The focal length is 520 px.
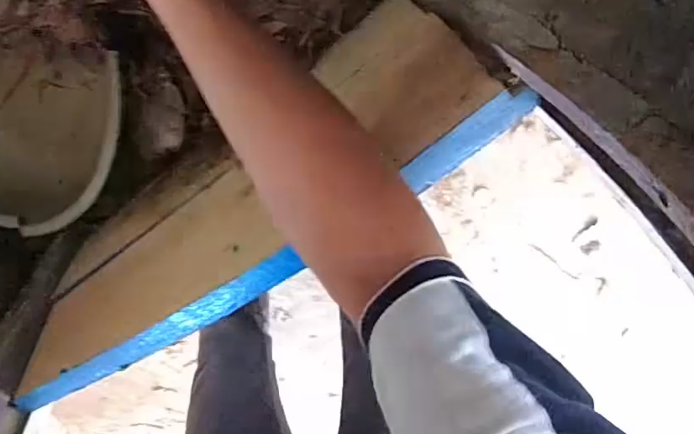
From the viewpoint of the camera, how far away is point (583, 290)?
5.186 feet

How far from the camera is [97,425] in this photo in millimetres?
1790

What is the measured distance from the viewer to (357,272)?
0.324 meters

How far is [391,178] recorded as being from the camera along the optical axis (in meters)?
0.318

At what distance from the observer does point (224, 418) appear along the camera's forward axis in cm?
60.1

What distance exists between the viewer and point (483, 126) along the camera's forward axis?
0.356m

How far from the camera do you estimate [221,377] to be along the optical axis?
26.27 inches

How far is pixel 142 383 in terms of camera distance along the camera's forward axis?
62.87 inches

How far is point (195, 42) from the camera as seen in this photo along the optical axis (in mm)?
311
